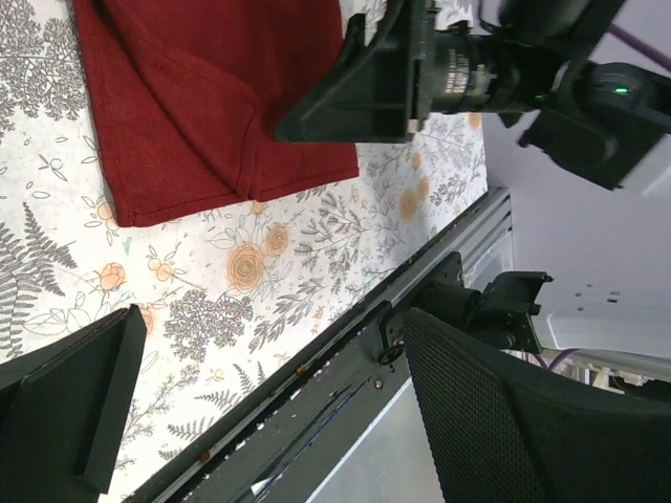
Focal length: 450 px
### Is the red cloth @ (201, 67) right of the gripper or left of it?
left

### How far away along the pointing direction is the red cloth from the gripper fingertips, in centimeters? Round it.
23cm

